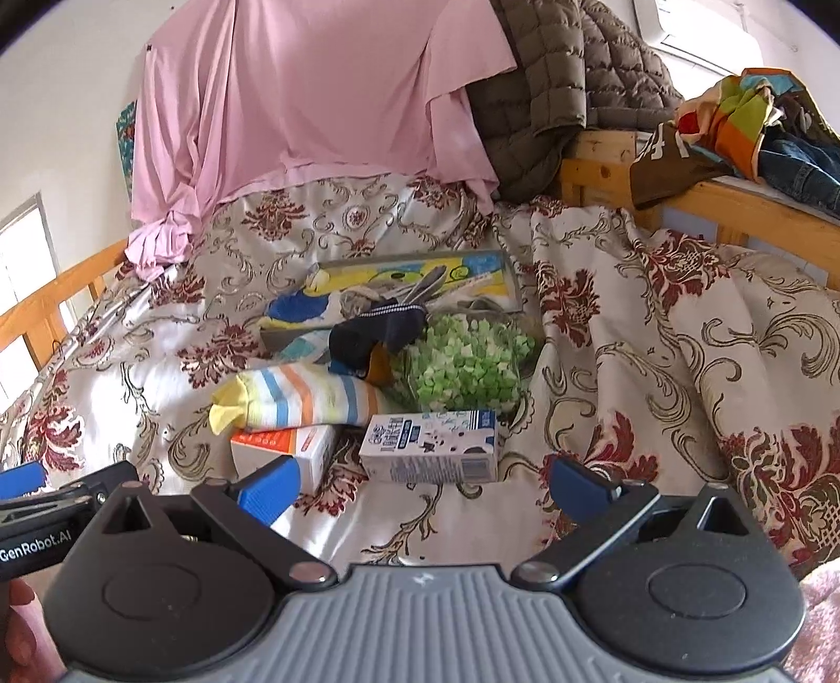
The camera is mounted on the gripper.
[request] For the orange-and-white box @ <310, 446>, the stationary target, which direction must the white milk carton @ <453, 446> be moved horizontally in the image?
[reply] left
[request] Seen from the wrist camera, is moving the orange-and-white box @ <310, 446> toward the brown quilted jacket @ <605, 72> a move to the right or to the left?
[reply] right
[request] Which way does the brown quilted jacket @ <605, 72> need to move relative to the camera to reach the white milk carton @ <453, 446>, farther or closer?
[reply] closer
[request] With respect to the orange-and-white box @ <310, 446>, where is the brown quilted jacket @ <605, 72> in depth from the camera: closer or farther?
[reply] farther
